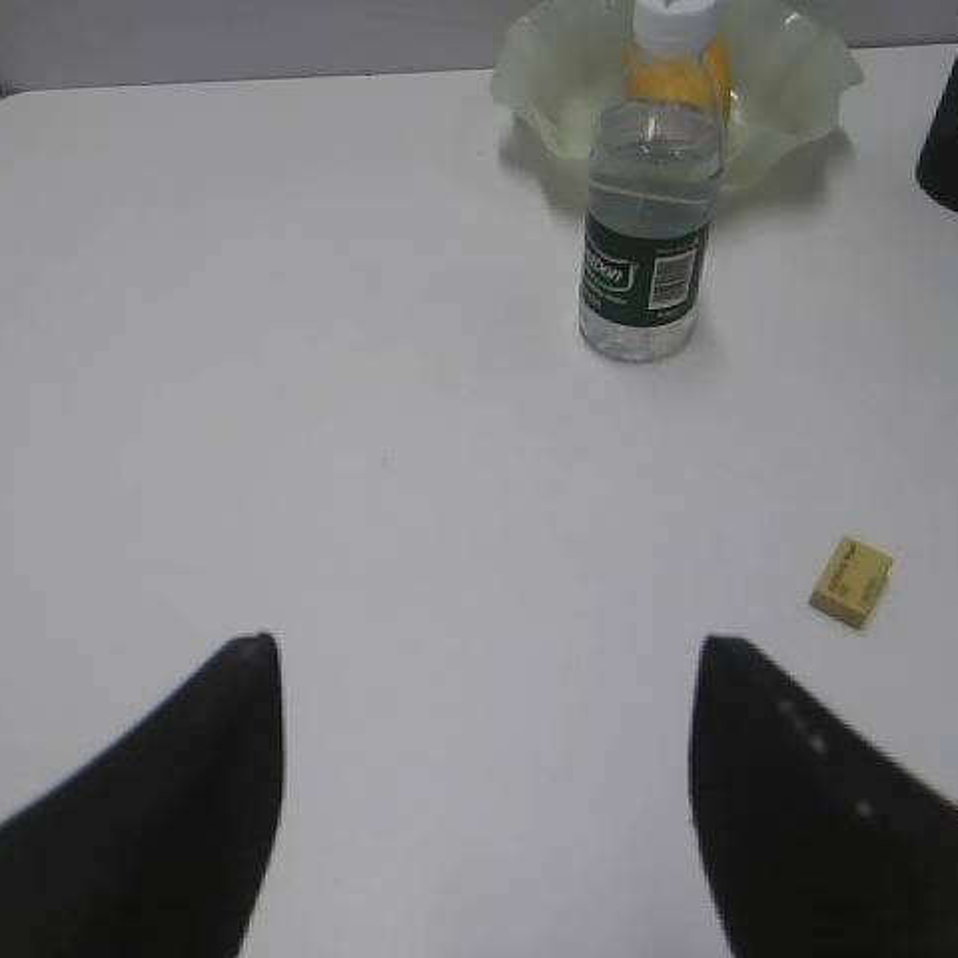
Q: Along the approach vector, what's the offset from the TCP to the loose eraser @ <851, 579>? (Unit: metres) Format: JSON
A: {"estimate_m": 0.248}
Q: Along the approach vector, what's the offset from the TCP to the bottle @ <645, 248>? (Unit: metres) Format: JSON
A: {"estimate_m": 0.343}
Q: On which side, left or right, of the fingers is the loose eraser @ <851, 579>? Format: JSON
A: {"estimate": "right"}
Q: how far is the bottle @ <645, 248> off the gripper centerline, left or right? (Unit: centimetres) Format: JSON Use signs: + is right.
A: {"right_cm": 7.7}
